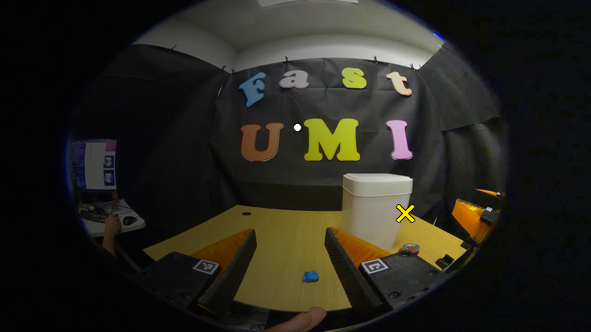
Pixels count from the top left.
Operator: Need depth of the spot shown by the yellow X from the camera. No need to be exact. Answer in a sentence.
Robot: The camera is 30 cm from the spot shown by the yellow X.
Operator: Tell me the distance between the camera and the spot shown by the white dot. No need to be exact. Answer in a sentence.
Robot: The spot shown by the white dot sits about 86 cm away.
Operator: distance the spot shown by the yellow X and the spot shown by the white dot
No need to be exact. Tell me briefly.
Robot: Just about 76 cm.
